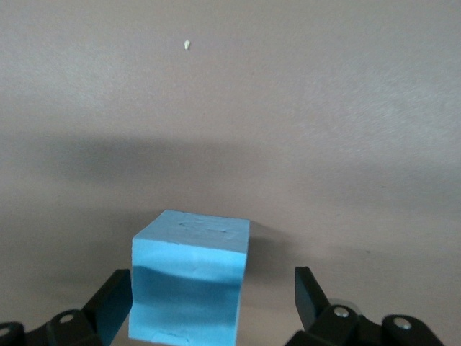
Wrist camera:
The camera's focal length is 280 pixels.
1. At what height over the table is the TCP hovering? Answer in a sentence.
To bring its tips level with the table, the hand must descend 0.040 m.
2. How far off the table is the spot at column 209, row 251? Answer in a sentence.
Measured up from the table, the spot at column 209, row 251 is at 0.059 m.
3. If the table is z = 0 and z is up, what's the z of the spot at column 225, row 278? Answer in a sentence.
Relative to the table, the height of the spot at column 225, row 278 is 0.060 m.
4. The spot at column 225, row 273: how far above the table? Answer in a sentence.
The spot at column 225, row 273 is 0.060 m above the table.
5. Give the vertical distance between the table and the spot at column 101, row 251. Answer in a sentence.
Measured up from the table, the spot at column 101, row 251 is at 0.000 m.
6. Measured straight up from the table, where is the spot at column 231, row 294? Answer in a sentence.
Relative to the table, the height of the spot at column 231, row 294 is 0.060 m.
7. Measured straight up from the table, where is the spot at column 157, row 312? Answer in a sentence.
Relative to the table, the height of the spot at column 157, row 312 is 0.061 m.
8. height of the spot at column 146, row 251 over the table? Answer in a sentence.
Relative to the table, the height of the spot at column 146, row 251 is 0.060 m.
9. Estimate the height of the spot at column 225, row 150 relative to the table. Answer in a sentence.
The spot at column 225, row 150 is 0.000 m above the table.
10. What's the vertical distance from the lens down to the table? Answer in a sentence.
The camera is 0.193 m above the table.
